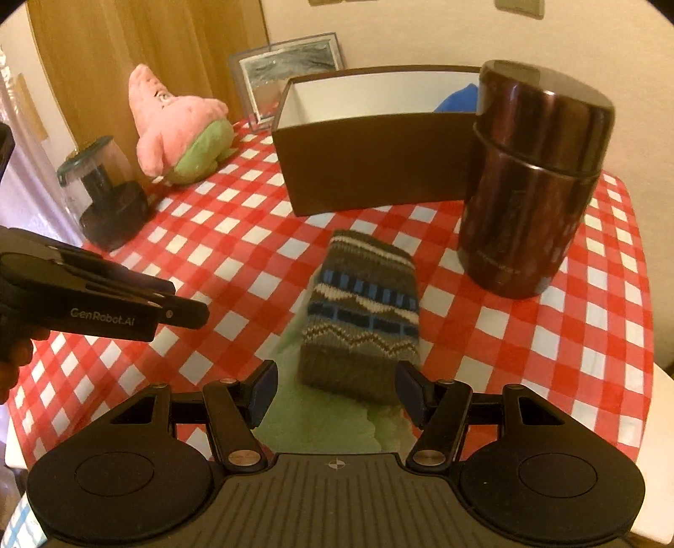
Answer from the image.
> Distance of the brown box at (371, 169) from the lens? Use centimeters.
32.5
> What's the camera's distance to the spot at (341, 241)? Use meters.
0.264
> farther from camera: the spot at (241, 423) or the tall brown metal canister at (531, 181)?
tall brown metal canister at (531, 181)
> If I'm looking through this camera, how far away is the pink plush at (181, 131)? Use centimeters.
39.9
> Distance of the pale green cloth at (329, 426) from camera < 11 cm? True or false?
false
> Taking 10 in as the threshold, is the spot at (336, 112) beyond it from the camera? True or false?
true
